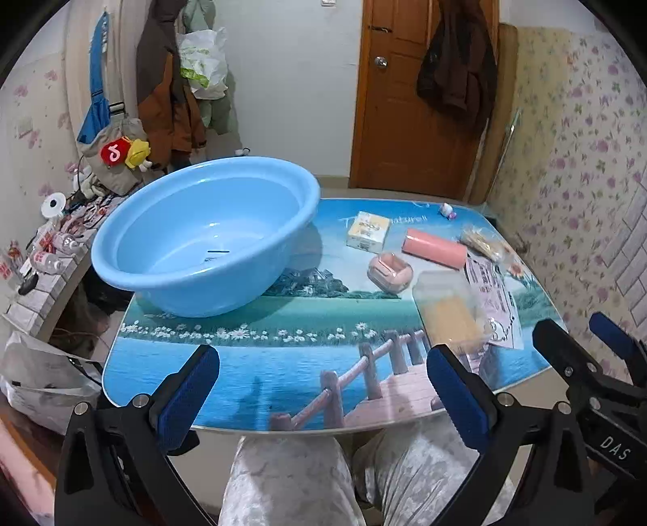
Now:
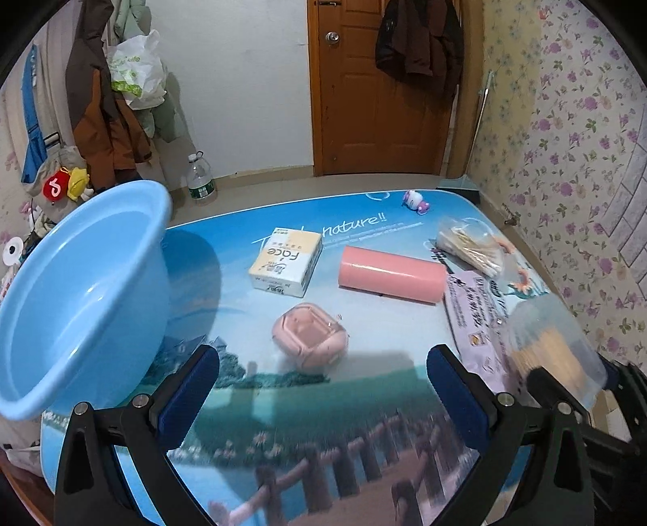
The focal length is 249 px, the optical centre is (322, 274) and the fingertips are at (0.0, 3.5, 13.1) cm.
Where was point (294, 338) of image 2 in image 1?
[386, 267]
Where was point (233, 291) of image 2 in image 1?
[331, 245]
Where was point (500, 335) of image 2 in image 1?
[499, 292]
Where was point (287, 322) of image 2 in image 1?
[381, 259]
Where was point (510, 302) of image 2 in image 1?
[507, 279]
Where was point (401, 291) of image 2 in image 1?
[440, 258]
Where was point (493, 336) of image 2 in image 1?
[494, 291]
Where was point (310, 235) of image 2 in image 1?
[383, 219]
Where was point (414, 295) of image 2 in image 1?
[448, 262]
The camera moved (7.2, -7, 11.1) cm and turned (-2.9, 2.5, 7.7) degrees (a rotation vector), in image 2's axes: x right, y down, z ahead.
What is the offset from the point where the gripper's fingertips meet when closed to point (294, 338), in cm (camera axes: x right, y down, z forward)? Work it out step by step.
In image 1: (386, 267)
Lens distortion: small
Corrected for the turn = (386, 267) rotated by (2.9, -2.5, -7.7) degrees = (372, 247)
Parallax in y = 247 − 338 = -91 px
Pixels from centre = 247 − 274 = -27 px
Depth = (focal length × move down − pixels from centre × move ahead) / parallax = (249 × (-7) − (-27) × 11.1) / (-91) = (-1743 − (-299.7)) / (-91) = -1443.3 / (-91) = 15.9 cm
Right of the camera = (x − centre x) × depth / focal length = (294 − 322) × 15.9 / 249 = -1.8 cm
Down from the camera = (y − centre y) × depth / focal length = (338 − 274) × 15.9 / 249 = 4.1 cm
Offset = (right, down, depth) − fingertips = (-1.8, 4.1, 15.9) − (0.0, 3.5, 13.1) = (-1.8, 0.6, 2.8) cm
Between the fingers? no
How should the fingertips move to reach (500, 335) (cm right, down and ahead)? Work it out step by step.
In image 1: (499, 292)
Lens distortion: too large to triangulate
Estimated depth ≈ 15.9 cm
Right of the camera ≈ 14.3 cm
Down from the camera ≈ 4.9 cm
Offset = (right, down, depth) − fingertips = (14.3, 4.9, 15.9) − (0.0, 3.5, 13.1) = (14.3, 1.4, 2.8) cm
Between the fingers? no
